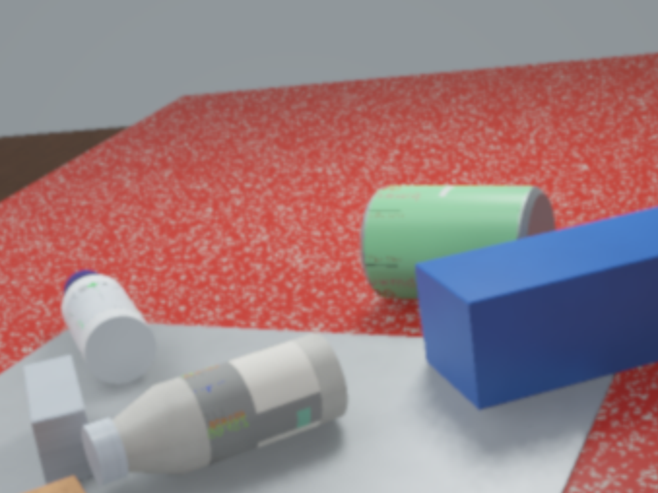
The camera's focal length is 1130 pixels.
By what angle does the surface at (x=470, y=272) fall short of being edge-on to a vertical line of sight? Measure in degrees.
Around 90 deg.
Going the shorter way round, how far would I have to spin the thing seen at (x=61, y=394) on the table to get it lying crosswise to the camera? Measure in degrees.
Around 72 deg.
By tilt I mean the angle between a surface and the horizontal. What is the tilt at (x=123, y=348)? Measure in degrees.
Around 90 deg.
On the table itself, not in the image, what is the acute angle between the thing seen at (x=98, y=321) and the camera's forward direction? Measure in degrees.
Around 19 deg.
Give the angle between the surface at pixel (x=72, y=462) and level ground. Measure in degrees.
Around 90 deg.
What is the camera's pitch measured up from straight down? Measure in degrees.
Around 72 deg.
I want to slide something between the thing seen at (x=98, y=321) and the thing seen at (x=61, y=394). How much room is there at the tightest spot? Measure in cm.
Around 3.1 cm.
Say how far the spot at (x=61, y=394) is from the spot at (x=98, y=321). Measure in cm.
Around 9.4 cm.
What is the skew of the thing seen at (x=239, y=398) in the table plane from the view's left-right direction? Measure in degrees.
Around 28 deg.
